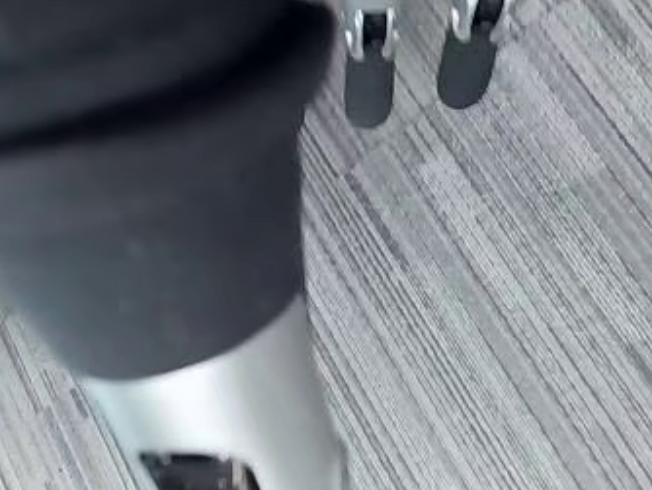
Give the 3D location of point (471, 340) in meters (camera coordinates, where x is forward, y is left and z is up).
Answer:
(0.573, -0.138, -0.092)

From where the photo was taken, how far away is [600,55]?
543 mm

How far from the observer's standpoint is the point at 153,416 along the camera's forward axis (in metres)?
0.057

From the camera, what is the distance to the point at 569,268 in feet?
1.782

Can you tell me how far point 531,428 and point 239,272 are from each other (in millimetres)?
556

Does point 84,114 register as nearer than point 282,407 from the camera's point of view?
Yes

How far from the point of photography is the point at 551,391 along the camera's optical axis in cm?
54.4

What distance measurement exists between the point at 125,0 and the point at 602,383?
0.564 metres

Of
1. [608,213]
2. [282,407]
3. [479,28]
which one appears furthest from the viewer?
[608,213]

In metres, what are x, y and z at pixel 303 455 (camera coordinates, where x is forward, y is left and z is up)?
(0.071, 0.003, -0.026)

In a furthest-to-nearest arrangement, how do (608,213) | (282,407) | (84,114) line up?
(608,213), (282,407), (84,114)

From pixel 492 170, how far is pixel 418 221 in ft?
0.274

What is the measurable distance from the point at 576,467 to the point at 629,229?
0.215 m

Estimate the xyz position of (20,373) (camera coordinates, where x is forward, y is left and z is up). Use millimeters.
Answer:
(839, 451, -190)

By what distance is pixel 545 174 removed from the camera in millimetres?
555

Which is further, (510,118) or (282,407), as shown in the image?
(510,118)

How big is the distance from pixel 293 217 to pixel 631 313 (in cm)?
53.4

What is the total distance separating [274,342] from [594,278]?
53.0 centimetres

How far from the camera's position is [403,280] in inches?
23.65

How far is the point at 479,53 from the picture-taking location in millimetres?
176

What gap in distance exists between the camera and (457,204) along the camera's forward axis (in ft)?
1.910

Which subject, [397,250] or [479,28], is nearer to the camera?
[479,28]

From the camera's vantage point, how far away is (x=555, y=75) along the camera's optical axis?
556 mm
